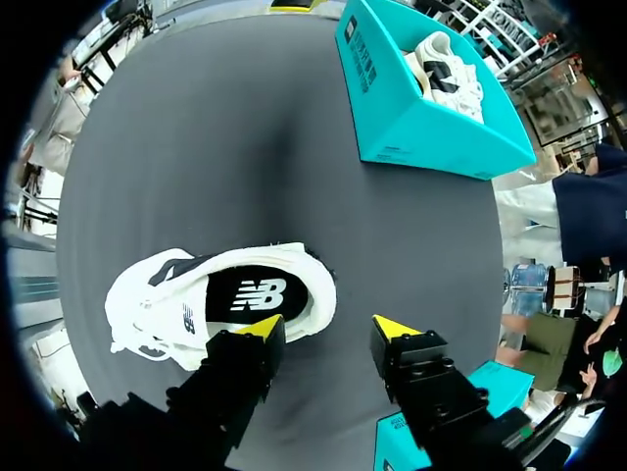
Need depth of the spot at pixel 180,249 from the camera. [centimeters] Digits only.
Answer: 19.9
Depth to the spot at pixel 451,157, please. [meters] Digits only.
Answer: 0.240
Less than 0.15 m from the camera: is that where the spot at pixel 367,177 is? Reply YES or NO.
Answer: NO.
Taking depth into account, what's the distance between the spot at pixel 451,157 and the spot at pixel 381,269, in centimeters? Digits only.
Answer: 19.0
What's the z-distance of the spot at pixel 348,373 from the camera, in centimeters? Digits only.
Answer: 23.5
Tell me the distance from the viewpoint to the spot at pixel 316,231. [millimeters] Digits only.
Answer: 243
